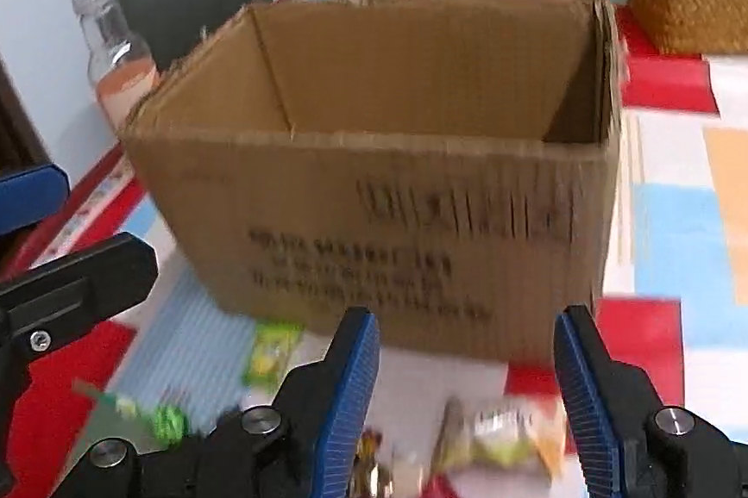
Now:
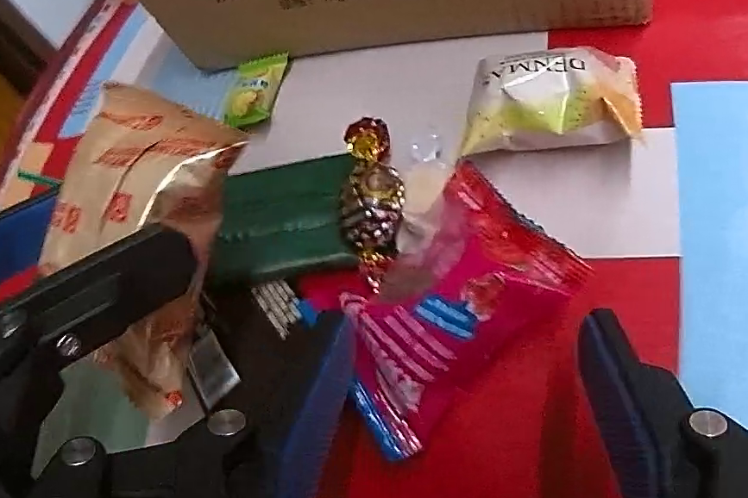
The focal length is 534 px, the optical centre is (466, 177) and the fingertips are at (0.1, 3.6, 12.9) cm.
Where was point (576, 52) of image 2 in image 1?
[527, 404]
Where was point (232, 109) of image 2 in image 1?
[253, 371]
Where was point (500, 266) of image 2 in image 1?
out of view
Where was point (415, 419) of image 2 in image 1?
out of view
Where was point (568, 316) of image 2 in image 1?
out of view
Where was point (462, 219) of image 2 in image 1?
out of view
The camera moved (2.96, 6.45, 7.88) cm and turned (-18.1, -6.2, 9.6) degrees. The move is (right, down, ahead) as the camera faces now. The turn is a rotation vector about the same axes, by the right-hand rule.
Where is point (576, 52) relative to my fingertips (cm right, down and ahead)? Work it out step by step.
In image 1: (527, 404)
Lens distortion: too large to triangulate
Depth by eye ≈ 17.0 cm
Right of the camera ≈ 3.6 cm
Down from the camera ≈ -4.2 cm
Offset = (right, down, depth) - fingertips = (3.6, -4.2, 17.0) - (0.1, 3.6, 12.9) = (3.5, -7.8, 4.1) cm
Between the fingers? no
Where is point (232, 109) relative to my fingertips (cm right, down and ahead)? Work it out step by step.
In image 1: (253, 371)
Lens distortion: significant, but it mostly cancels in the depth
With the camera's turn undone = (253, 371) rotated by (18.1, 6.2, -9.6) degrees = (347, 216)
Disparity in x = 347 - 232 = 115 px
Pixels from centre = 347 - 466 = -119 px
Depth = (focal length × move right - pixels from centre × move ahead) / disparity = (534 × 2.96 - (-119) × 7.88) / 115 = (1580.64 - (-937.72)) / 115 = 2518.36 / 115 = 21.9 cm
Right of the camera ≈ -10.4 cm
Down from the camera ≈ -3.0 cm
Offset = (right, down, depth) - fingertips = (-10.4, -3.0, 21.9) - (0.1, 3.6, 12.9) = (-10.5, -6.6, 9.0) cm
Between the fingers? no
